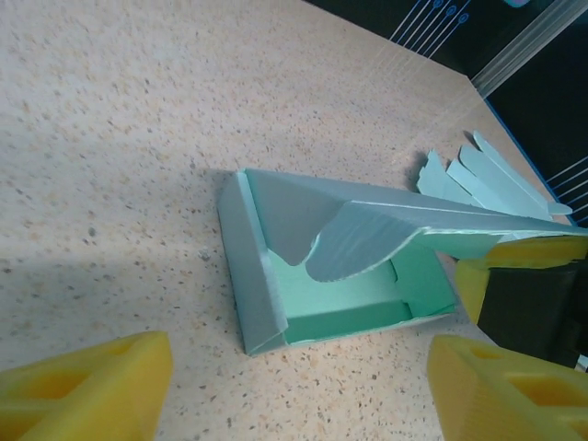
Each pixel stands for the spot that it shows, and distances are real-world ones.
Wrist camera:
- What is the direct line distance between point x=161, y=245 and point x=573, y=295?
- 21.7 cm
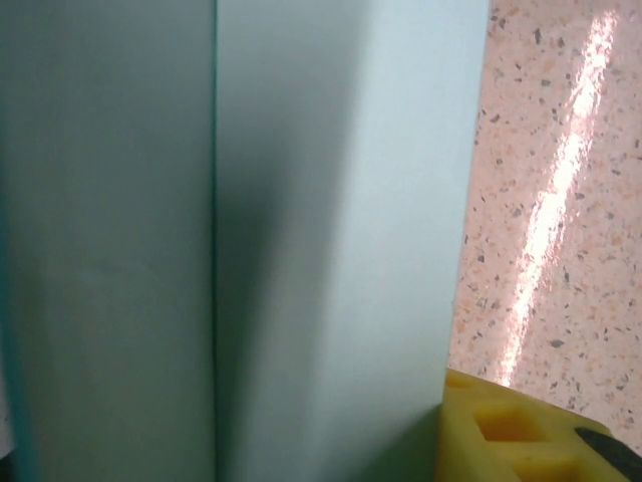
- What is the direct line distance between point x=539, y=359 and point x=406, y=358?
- 13.5 cm
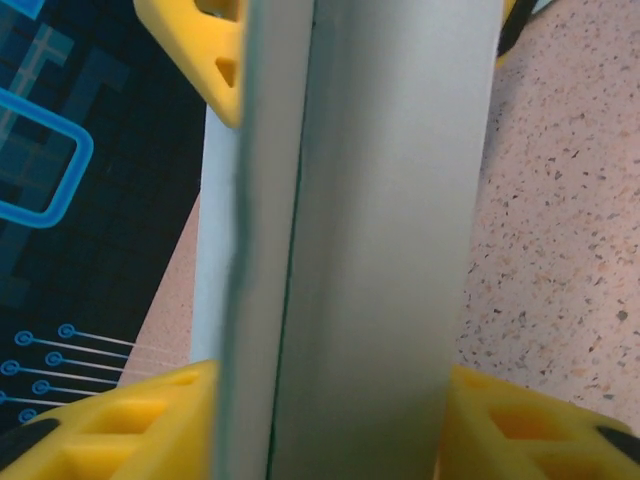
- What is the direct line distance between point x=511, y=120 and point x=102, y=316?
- 51.9 cm
